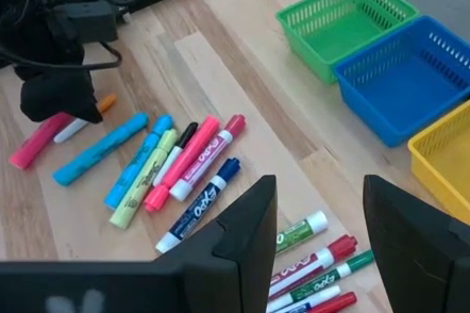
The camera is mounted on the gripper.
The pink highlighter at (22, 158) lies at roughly 40.3 cm from the camera.
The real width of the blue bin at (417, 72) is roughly 15.1 cm.
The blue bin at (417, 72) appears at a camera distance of 45.0 cm.
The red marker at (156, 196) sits 36.6 cm from the camera.
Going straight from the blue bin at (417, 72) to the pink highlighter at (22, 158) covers 49.5 cm.
